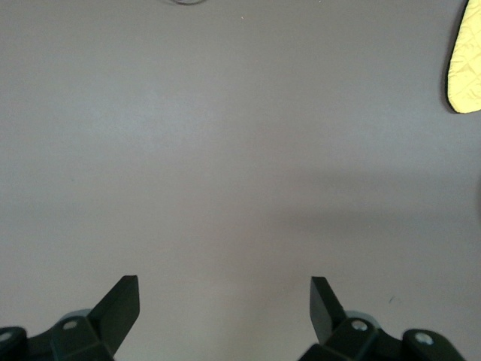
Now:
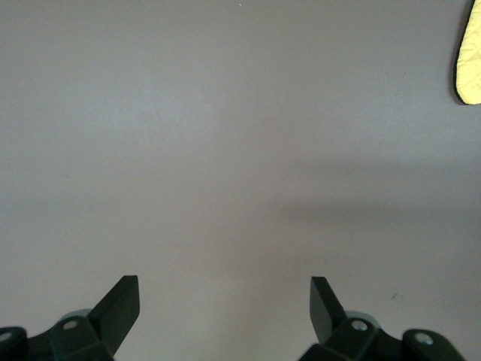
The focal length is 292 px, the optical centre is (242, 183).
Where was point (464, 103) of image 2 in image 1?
[456, 112]
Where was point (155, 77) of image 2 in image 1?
[160, 85]
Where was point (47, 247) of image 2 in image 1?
[51, 250]
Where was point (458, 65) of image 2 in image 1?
[449, 75]
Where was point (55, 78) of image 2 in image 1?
[64, 85]
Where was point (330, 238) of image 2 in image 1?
[328, 241]
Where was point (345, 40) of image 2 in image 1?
[342, 52]
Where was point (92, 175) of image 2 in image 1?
[97, 179]
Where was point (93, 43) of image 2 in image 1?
[101, 52]
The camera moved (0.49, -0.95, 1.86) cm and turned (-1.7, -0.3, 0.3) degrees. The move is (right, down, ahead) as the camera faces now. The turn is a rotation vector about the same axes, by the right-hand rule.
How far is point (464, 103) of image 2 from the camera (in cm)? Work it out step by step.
In image 1: (456, 112)
Lens distortion: small
With the camera's turn undone = (456, 112) rotated by (1.7, 0.3, -0.3) degrees = (460, 101)
Parallax in x = 460 − 464 = -4 px, too small to triangulate
Depth ≈ 56.9 cm
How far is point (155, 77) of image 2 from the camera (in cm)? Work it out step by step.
In image 1: (160, 85)
Lens distortion: small
With the camera's turn undone = (160, 85) rotated by (1.7, 0.3, -0.3) degrees = (160, 76)
Parallax in x = 160 − 155 = 5 px, too small to triangulate
Depth ≈ 57.3 cm
